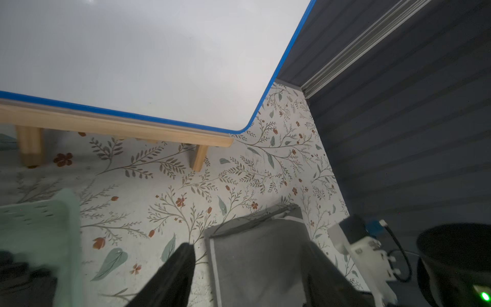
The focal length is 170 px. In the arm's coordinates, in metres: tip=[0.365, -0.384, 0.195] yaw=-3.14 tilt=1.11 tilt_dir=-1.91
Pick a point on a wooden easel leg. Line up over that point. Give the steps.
Wooden easel leg: pixel (197, 165)
Where the gripper would land: (169, 257)
Error right in the image ≈ 0.012 m
Error up in the image ≈ 0.120 m
Image right, in the arm's axes = (cos(yaw), sin(yaw)) = (cos(-3.14), sin(-3.14)) = (-1.000, -0.002)
Image up, in the arm's axes = (-sin(yaw), cos(yaw)) = (0.002, -1.000)
Move = error right × image right + error up × image up = 0.012 × (-1.000, -0.002) + 0.120 × (0.002, -1.000) = (-0.012, -0.120) m
New position = tip + move = (0.365, -0.384) + (-0.012, -0.120) = (0.353, -0.504) m
Length of the move = √((-0.012)² + (-0.120)²) = 0.121 m
Lined up already (within 0.02 m)? 0.121 ≥ 0.02, so no
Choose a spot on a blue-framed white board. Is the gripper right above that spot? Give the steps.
Blue-framed white board: pixel (181, 63)
Where the gripper would land: (169, 257)
Error right in the image ≈ -0.055 m (as if seen from straight overhead; perspective puts the point's pixel right of the landing spot)
Error up in the image ≈ 0.150 m
Image right, in the arm's axes = (cos(yaw), sin(yaw)) = (cos(-3.14), sin(-3.14)) = (-1.000, -0.002)
Image up, in the arm's axes = (-sin(yaw), cos(yaw)) = (0.002, -1.000)
Move = error right × image right + error up × image up = -0.055 × (-1.000, -0.002) + 0.150 × (0.002, -1.000) = (0.055, -0.150) m
New position = tip + move = (0.365, -0.384) + (0.055, -0.150) = (0.420, -0.534) m
Length of the move = √(0.055² + (-0.150)²) = 0.160 m
Lined up (within 0.02 m)? 0.160 ≥ 0.02, so no
